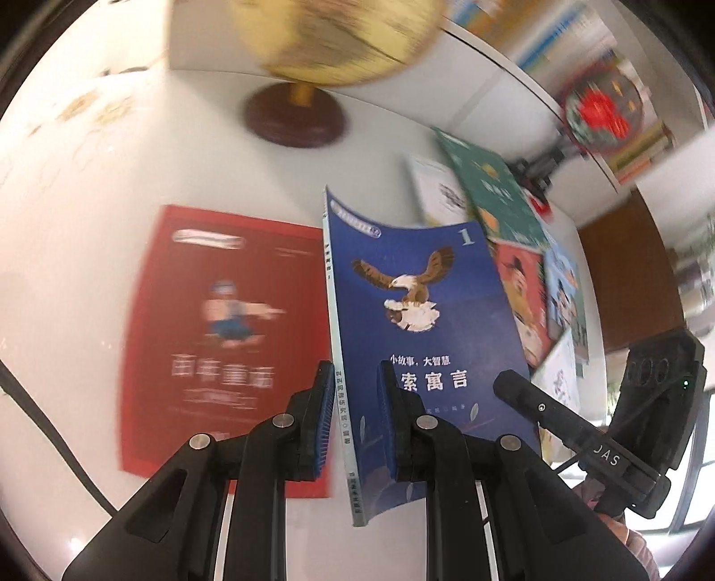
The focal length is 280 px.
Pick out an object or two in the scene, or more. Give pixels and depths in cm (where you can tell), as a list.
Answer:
- red book (223, 330): 17.8 cm
- brown cabinet (626, 272)
- black stand (538, 170): 42.0 cm
- white table (90, 267)

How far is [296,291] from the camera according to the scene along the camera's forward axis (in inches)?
8.22

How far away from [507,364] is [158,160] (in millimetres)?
348

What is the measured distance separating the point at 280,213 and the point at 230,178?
0.204 ft

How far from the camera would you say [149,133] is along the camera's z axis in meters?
0.193

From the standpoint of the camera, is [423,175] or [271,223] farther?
[423,175]

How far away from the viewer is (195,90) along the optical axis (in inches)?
9.17

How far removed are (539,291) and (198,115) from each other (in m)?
0.488

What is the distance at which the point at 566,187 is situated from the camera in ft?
1.492

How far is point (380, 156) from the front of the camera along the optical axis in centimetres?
30.3

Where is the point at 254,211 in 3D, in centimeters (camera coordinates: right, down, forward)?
(-8.7, -7.2, 21.6)

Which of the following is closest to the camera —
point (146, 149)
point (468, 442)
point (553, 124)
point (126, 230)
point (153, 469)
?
point (468, 442)

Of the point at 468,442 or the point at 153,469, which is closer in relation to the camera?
the point at 468,442

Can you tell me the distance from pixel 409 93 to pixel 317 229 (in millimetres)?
299

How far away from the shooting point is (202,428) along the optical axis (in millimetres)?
150

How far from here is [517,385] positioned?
0.495ft

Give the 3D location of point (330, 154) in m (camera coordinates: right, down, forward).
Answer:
(-0.027, -0.155, 0.272)

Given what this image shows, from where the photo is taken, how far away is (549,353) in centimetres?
29.7
